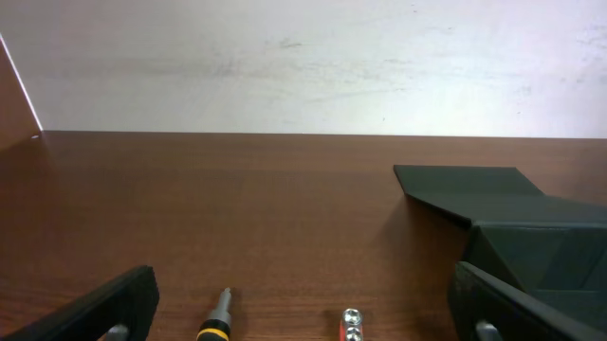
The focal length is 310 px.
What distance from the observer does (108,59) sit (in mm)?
571

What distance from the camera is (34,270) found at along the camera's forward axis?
1.047ft

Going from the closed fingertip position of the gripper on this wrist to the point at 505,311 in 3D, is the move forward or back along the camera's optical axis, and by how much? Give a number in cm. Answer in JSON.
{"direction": "back", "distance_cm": 2.5}

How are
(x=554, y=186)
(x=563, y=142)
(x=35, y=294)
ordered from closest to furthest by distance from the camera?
(x=35, y=294), (x=554, y=186), (x=563, y=142)

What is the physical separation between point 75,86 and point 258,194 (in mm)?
455

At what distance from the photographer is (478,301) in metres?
0.08

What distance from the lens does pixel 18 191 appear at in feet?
1.47

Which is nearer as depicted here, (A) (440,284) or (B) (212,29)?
(A) (440,284)

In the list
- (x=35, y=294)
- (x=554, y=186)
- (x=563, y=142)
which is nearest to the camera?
(x=35, y=294)

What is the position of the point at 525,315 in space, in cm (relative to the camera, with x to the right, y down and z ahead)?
(4.6, 3.0, 6.4)

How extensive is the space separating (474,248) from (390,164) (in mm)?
279

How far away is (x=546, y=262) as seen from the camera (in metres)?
0.28

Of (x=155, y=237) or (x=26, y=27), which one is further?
(x=26, y=27)

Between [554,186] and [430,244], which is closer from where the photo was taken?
[430,244]

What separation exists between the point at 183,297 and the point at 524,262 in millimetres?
319

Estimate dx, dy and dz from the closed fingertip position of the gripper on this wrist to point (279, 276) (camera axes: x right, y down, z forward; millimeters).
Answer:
(-25, 75, 223)

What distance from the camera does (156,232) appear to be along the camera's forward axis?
0.38 metres

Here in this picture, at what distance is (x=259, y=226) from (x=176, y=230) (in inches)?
3.96

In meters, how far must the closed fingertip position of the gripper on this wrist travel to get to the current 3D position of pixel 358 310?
0.22

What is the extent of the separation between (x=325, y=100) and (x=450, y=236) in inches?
13.64

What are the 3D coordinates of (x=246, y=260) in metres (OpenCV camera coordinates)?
(-0.064, 0.098, 0.336)

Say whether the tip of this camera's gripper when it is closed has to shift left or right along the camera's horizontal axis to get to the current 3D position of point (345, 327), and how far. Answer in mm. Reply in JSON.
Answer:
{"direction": "right", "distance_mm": 34}

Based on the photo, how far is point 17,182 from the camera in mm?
469

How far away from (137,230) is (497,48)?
2.148ft

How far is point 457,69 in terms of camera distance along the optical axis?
1.879 feet

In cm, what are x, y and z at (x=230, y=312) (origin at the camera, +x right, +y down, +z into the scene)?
(-6.8, 12.9, 28.1)

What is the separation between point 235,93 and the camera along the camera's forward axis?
0.60 meters
